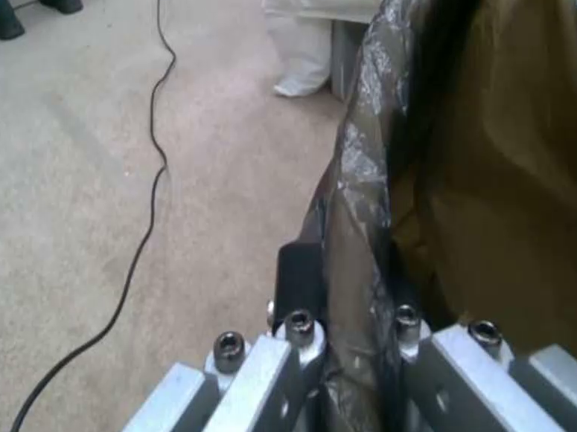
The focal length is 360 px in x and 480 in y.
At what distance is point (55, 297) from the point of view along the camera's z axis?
0.678m

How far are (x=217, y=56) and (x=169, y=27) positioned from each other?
0.305m

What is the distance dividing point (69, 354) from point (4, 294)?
194mm

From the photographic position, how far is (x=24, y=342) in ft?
2.051

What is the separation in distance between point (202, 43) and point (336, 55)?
577 mm

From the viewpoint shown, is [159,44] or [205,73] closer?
[205,73]

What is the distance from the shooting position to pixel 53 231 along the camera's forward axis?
2.558ft

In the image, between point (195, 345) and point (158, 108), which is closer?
point (195, 345)

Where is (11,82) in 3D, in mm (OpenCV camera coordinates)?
(-882, -321, 1196)

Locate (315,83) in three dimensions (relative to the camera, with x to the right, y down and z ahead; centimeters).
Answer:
(7.7, -27.9, 103.4)

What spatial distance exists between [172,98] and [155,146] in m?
0.194

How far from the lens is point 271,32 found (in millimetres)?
1022

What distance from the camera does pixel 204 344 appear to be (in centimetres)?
60.5

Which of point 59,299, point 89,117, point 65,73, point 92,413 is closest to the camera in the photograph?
point 92,413

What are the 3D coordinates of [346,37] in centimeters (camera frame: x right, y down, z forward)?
(14.9, -34.1, 93.1)

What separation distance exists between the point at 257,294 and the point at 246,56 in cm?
77.7

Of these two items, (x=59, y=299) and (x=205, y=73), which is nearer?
(x=59, y=299)

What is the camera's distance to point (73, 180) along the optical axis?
88.1cm

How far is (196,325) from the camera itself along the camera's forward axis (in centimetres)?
63.0

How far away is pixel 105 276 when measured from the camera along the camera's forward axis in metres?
0.702

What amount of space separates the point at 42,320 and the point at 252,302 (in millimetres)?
366

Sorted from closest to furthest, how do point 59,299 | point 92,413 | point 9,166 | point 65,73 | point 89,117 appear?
1. point 92,413
2. point 59,299
3. point 9,166
4. point 89,117
5. point 65,73

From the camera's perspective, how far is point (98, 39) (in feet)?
4.535
